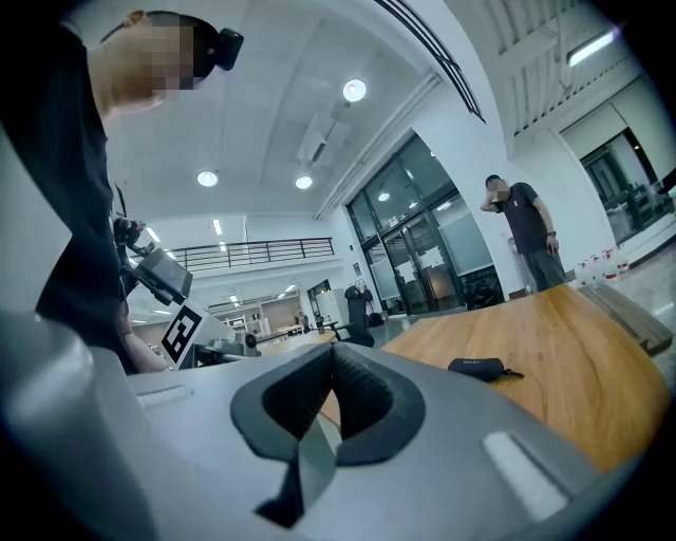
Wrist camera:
does pixel x=278, y=220 sit closer to the lens than pixel x=433, y=185 does
Yes or no? Answer: No.
Estimate the camera's range to pixel x=465, y=165. Answer in a sentence. Answer: I'd say 2.19 m.
Can you tell how much farther the camera is from pixel x=378, y=286 than from pixel x=410, y=131? Tell me briefly. Answer: 1.87 m farther.
Find the depth of pixel x=290, y=255. Answer in a sentence. Answer: It's 5.08 m away.
If you measured straight from pixel x=465, y=165 to pixel x=278, y=220 with a ruler, what would you get? Tell me briefly. Answer: roughly 5.43 m
Looking at this photo, what's the depth of pixel x=411, y=182? Tell me briefly. Answer: 3.54 m, roughly.
